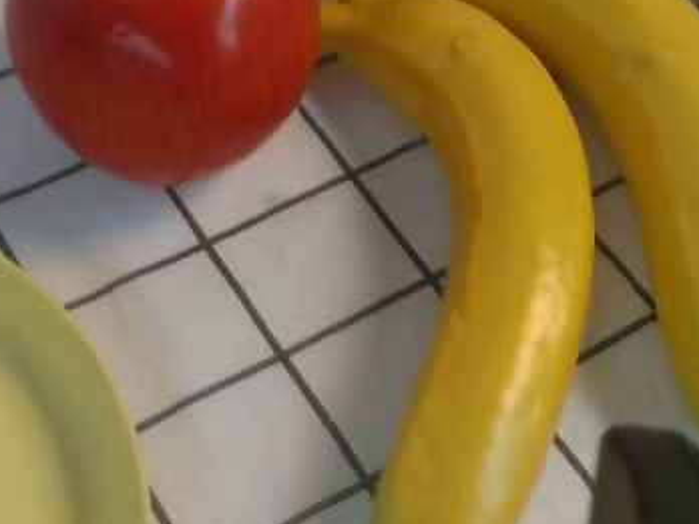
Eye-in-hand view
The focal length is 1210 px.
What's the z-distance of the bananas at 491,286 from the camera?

That's 11.1 inches.

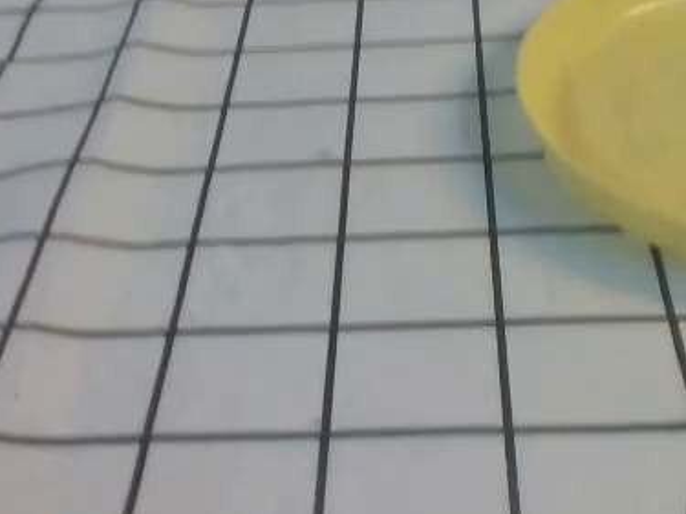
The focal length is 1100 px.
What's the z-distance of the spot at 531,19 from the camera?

That's 17.4 inches.

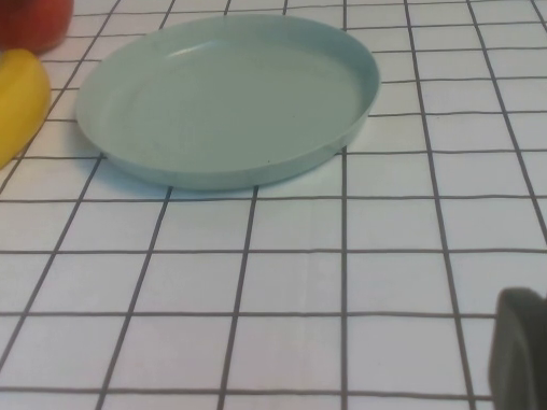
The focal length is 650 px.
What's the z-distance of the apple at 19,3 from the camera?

That's 17.0 inches.

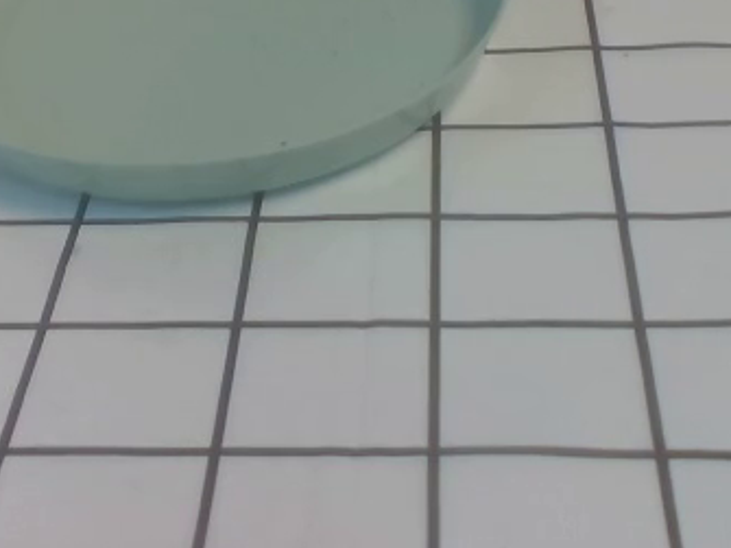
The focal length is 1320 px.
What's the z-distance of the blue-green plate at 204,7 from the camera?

That's 16.8 inches.

